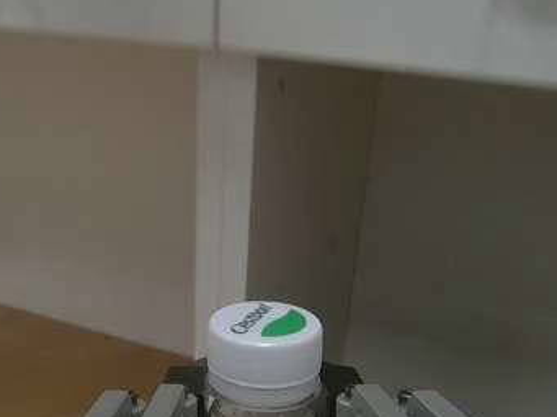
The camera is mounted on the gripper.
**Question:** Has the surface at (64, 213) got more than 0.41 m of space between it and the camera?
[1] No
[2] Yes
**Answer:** [2] Yes

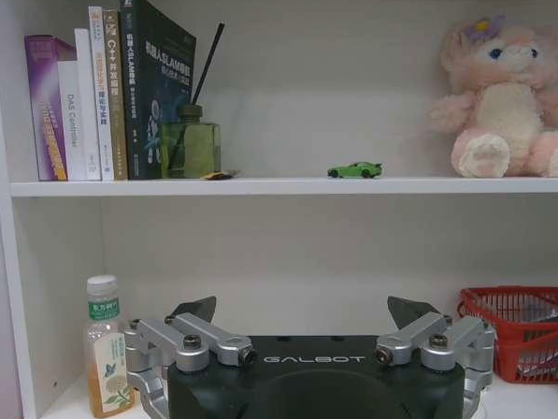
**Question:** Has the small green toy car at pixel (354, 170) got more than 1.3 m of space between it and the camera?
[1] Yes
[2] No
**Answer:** [2] No

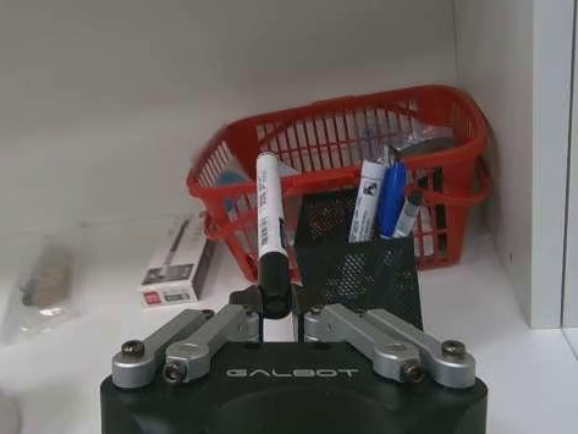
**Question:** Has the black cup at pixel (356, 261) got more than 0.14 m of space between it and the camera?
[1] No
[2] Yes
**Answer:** [2] Yes

